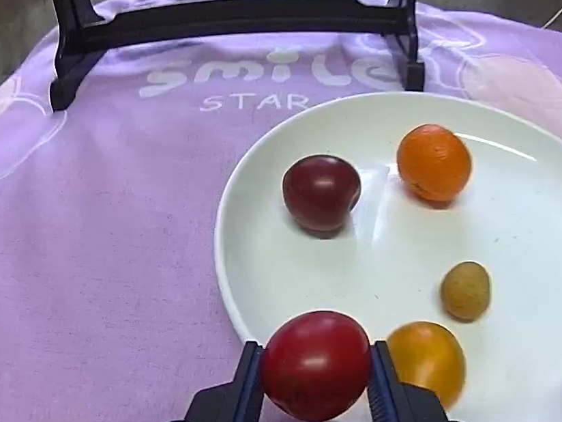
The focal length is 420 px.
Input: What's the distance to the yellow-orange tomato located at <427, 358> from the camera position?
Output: roughly 14.5 centimeters
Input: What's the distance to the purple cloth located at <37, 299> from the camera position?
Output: roughly 19.9 centimeters
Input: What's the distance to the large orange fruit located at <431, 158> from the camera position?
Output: roughly 22.2 centimeters
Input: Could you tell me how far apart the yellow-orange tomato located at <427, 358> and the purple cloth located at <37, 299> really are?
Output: roughly 20.4 centimeters
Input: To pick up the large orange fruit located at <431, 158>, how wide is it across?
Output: roughly 4.4 centimeters
